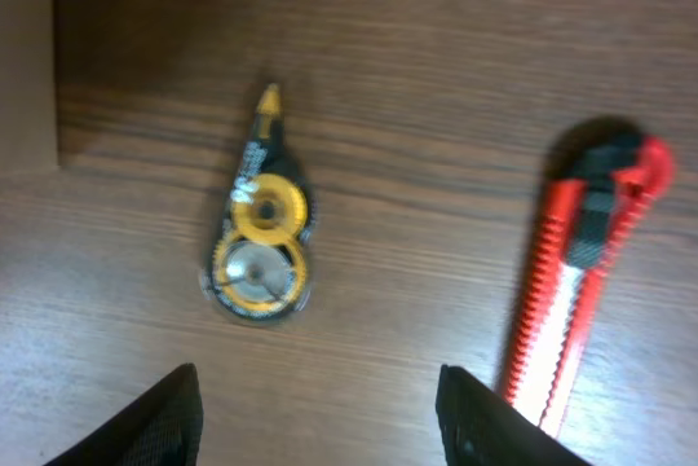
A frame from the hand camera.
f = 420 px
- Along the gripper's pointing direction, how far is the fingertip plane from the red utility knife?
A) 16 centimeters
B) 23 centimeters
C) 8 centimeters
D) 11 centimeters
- C) 8 centimeters
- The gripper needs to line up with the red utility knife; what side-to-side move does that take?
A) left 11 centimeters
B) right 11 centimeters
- B) right 11 centimeters
